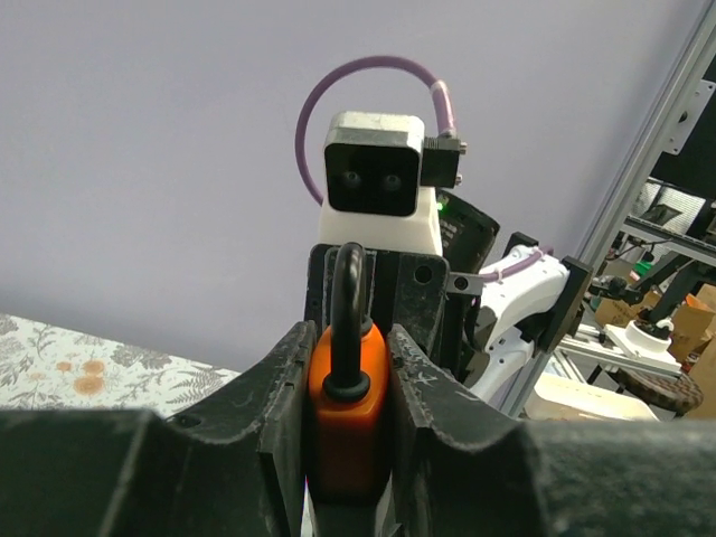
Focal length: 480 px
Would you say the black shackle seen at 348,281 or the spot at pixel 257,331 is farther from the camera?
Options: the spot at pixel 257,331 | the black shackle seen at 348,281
the spot at pixel 257,331
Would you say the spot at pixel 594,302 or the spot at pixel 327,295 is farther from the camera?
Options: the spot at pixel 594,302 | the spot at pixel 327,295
the spot at pixel 594,302
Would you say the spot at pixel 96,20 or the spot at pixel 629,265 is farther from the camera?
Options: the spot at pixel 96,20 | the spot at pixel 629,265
the spot at pixel 629,265
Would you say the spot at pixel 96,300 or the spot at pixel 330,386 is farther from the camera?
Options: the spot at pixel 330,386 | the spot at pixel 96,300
the spot at pixel 96,300
